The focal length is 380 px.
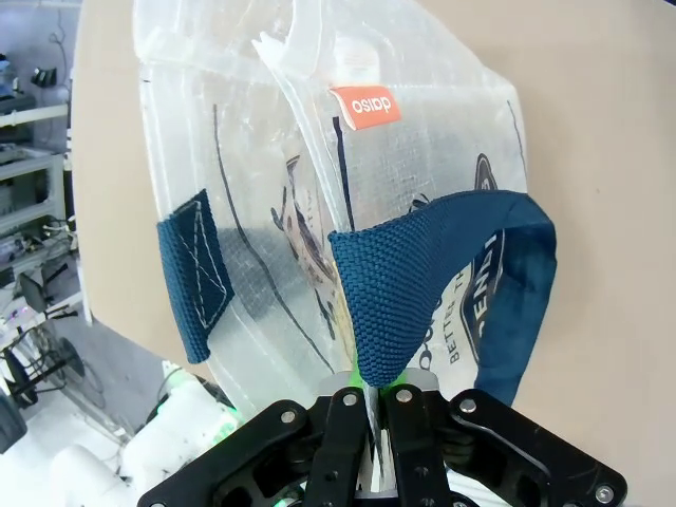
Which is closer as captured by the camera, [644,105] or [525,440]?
[525,440]

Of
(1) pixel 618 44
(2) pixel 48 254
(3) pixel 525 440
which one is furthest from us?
(2) pixel 48 254

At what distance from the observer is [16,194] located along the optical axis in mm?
1534

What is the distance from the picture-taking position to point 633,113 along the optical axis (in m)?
0.26

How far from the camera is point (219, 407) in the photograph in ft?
2.49

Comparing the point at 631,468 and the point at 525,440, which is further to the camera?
the point at 631,468

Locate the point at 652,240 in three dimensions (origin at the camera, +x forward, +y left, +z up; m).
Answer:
(0.279, -0.291, 0.019)

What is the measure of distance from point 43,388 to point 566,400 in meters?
3.57

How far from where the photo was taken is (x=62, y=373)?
2435 mm

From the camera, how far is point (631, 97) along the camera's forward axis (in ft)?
0.83

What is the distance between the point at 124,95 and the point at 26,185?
1831 mm

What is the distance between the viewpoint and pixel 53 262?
6.307ft

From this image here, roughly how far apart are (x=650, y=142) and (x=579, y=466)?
33.1cm

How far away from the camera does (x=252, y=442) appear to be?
0.09 meters

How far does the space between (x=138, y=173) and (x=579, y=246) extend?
53.7cm

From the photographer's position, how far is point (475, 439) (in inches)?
3.48

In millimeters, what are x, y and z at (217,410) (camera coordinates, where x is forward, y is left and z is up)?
(753, 271, -321)

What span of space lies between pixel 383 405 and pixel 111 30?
1.933 feet

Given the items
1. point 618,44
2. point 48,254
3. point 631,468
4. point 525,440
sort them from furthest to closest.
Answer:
point 48,254 → point 631,468 → point 618,44 → point 525,440

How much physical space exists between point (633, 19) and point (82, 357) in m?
3.03

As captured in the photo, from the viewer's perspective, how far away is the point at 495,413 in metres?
0.09

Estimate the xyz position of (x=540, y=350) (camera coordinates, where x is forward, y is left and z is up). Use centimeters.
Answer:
(34.6, -19.9, -9.0)
